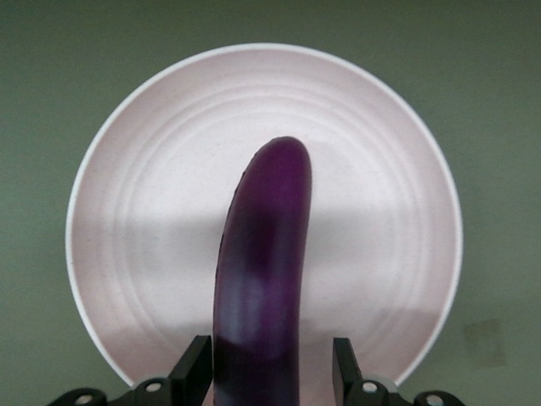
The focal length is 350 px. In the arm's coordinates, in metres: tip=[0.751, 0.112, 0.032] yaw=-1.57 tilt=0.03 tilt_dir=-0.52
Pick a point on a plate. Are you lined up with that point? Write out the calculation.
Plate: at (136, 226)
Where the gripper would land: (271, 354)
Offset right in the picture ≈ -0.074 m
Offset up in the picture ≈ 0.059 m
Picture right, in the arm's axes = (cos(yaw), sin(yaw)) = (cos(-1.57), sin(-1.57)) = (0.001, -1.000)
Picture up, in the arm's axes = (-sin(yaw), cos(yaw)) = (1.000, 0.001)
Move = offset right * picture right + offset up * picture up = -0.074 * (0.001, -1.000) + 0.059 * (1.000, 0.001) = (0.059, 0.074) m
Target = tip + move = (0.751, 0.112) + (0.059, 0.074) = (0.810, 0.186) m
Length of the move = sqrt(0.059^2 + 0.074^2) = 0.095 m
Lined up (within 0.02 m)? 0.095 >= 0.02, so no
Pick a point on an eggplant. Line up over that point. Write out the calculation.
Eggplant: at (259, 299)
Where the gripper would land: (271, 354)
Offset right in the picture ≈ -0.003 m
Offset up in the picture ≈ 0.031 m
Picture right, in the arm's axes = (cos(yaw), sin(yaw)) = (cos(-1.57), sin(-1.57)) = (0.001, -1.000)
Picture up, in the arm's axes = (-sin(yaw), cos(yaw)) = (1.000, 0.001)
Move = offset right * picture right + offset up * picture up = -0.003 * (0.001, -1.000) + 0.031 * (1.000, 0.001) = (0.031, 0.003) m
Target = tip + move = (0.751, 0.112) + (0.031, 0.003) = (0.782, 0.115) m
Length of the move = sqrt(0.031^2 + 0.003^2) = 0.031 m
Already lined up (within 0.02 m)? 0.031 >= 0.02, so no
